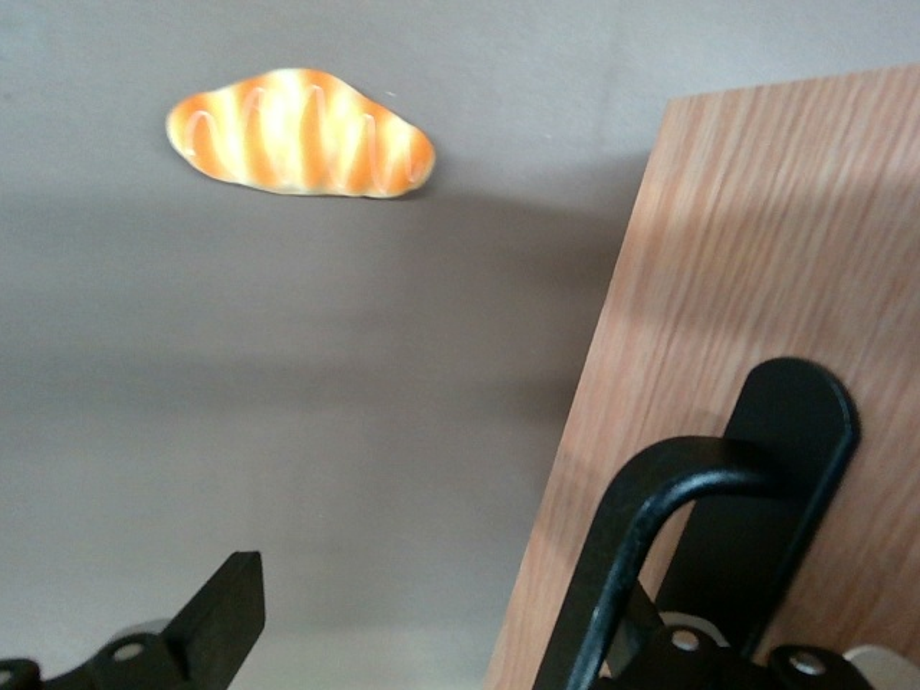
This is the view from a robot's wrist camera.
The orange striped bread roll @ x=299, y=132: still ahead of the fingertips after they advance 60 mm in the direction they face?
Yes
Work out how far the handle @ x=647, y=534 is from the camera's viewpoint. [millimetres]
116 mm
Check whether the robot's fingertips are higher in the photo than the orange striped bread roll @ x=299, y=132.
No
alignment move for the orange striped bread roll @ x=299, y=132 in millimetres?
70 mm left, then 142 mm up
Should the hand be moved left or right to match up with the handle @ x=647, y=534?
Right
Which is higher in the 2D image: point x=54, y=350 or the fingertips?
Point x=54, y=350
